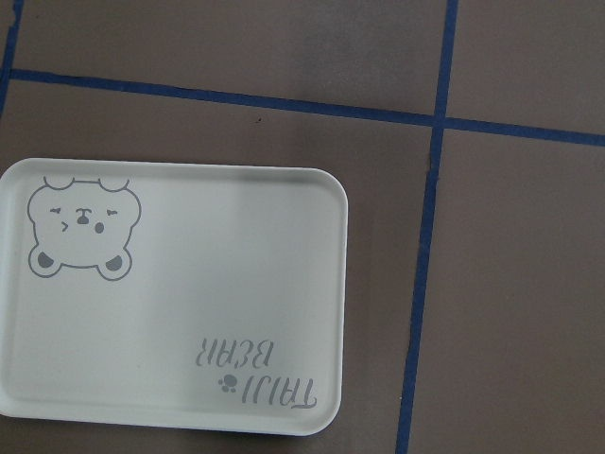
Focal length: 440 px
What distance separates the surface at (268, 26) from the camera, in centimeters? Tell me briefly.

The z-distance from the camera to the surface at (268, 26) is 40.3 cm.

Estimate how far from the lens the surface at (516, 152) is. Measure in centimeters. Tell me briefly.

In this image, the depth of the surface at (516, 152) is roughly 38.7 cm.

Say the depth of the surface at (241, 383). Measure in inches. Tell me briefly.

From the viewpoint of this photo, the surface at (241, 383) is 14.8 in away.

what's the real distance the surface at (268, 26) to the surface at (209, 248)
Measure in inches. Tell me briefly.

The distance separating the surface at (268, 26) and the surface at (209, 248) is roughly 8.3 in.

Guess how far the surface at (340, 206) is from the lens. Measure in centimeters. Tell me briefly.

The surface at (340, 206) sits 38.3 cm from the camera.

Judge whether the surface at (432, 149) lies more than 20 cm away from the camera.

Yes.

